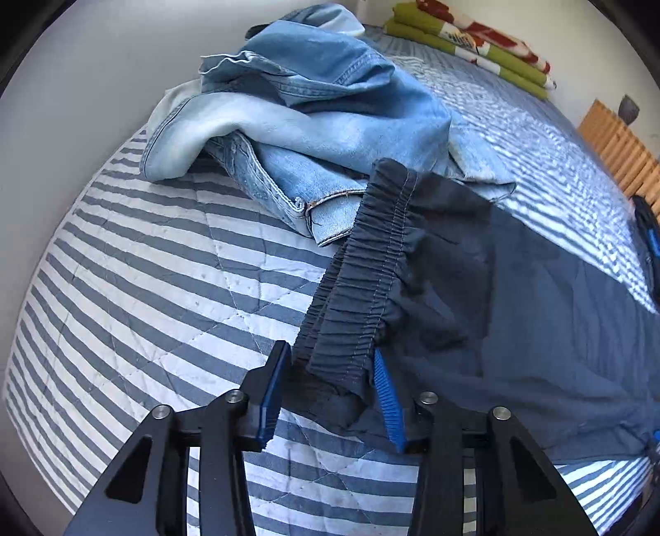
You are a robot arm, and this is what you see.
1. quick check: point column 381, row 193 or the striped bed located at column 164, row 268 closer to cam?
Point column 381, row 193
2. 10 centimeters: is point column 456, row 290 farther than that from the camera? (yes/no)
Yes
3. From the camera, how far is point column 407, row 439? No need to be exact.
About 6 centimeters
